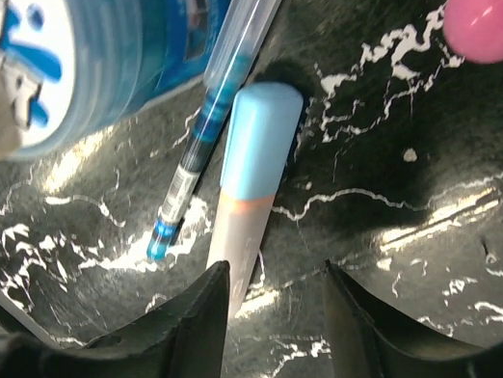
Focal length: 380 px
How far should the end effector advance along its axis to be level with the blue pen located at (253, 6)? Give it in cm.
4.3 centimetres
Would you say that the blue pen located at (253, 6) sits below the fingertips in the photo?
No
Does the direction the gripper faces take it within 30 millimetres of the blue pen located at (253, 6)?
No
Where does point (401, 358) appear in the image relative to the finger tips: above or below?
Below
